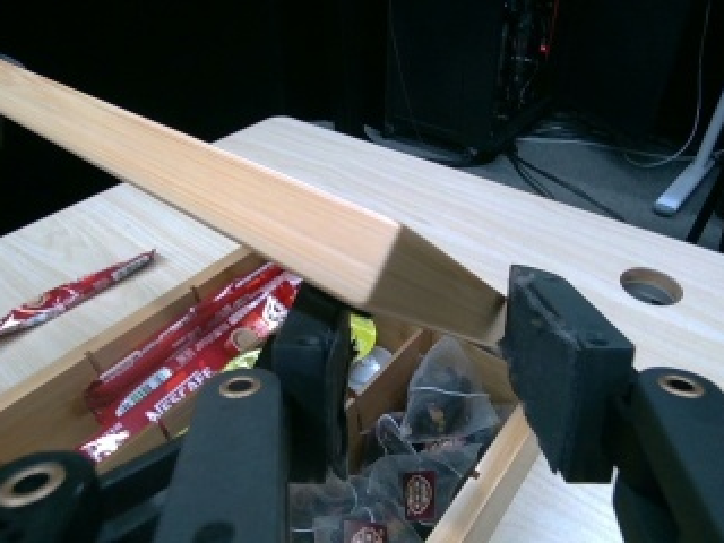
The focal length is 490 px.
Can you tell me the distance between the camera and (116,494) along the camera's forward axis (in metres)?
0.063

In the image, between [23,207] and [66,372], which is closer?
[66,372]

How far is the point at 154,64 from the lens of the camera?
133.4 cm

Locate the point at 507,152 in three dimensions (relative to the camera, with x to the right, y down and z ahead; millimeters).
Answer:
(598, -485, 1977)

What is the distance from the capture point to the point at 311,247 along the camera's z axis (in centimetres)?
6.9

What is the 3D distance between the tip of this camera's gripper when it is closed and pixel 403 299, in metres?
0.041

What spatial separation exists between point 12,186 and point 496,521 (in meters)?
1.254

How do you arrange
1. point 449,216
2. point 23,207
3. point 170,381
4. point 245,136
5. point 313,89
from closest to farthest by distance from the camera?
point 170,381
point 449,216
point 245,136
point 23,207
point 313,89

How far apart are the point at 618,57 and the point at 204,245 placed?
1.703 m

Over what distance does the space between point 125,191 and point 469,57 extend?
4.553 ft

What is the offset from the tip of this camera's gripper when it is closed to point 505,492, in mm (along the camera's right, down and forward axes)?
(57, 104, 130)

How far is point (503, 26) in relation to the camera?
5.112 feet

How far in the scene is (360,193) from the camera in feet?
1.803

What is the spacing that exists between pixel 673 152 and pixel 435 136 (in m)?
0.970

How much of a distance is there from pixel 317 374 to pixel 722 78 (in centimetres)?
217.8

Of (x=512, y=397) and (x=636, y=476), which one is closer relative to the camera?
(x=636, y=476)

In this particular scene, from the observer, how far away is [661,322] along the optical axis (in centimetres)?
37.9

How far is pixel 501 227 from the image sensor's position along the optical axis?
0.490m

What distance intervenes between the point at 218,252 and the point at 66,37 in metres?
1.006

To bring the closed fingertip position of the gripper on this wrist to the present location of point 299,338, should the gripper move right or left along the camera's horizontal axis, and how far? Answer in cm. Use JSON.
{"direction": "left", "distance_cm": 2.4}

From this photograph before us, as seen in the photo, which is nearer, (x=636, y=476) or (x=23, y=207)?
(x=636, y=476)

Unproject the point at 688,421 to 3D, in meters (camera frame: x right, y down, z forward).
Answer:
(0.040, 0.019, 0.058)

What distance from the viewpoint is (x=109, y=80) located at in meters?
1.259

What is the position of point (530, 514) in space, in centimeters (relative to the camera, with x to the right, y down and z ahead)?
(9.5, 13.7, 27.2)

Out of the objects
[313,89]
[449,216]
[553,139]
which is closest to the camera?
[449,216]

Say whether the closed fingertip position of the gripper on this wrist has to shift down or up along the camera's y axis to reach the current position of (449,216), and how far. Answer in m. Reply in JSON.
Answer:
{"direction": "up", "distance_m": 0.064}

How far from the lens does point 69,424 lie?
28.7 centimetres
